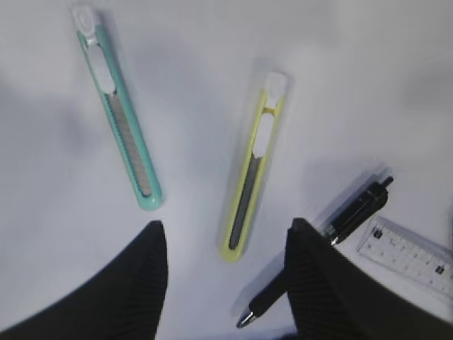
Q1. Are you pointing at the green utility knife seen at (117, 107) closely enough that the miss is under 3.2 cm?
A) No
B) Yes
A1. A

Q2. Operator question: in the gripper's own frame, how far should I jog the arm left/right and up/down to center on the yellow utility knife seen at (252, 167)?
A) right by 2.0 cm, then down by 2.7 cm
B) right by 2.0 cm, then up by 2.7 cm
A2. A

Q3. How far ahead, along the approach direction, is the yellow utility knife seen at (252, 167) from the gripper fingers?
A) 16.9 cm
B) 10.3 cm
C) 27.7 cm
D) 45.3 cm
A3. B

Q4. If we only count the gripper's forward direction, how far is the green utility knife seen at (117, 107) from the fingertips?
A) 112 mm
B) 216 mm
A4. A

